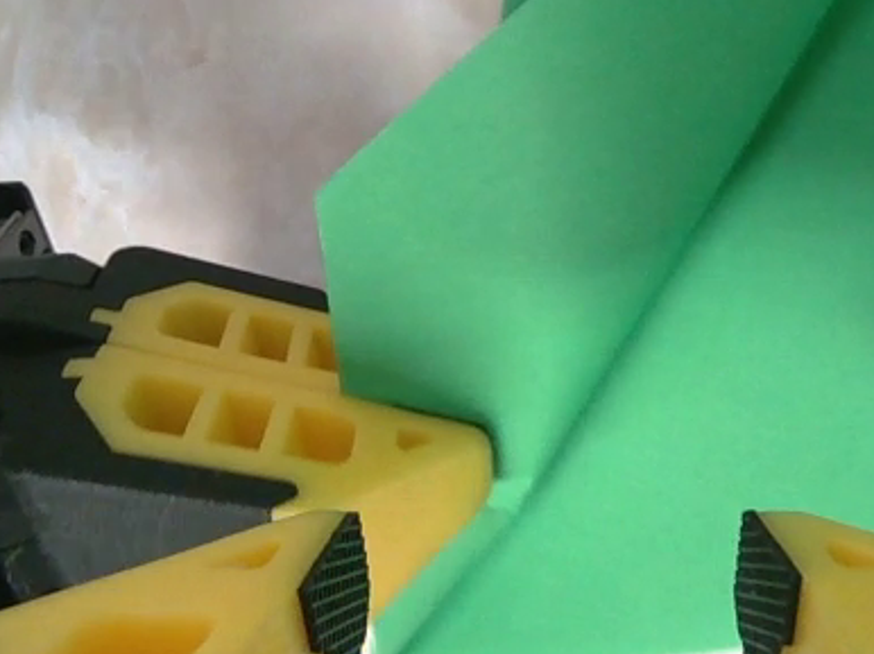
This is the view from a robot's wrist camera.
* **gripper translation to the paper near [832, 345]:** right by 4cm, up by 0cm, forward by 3cm
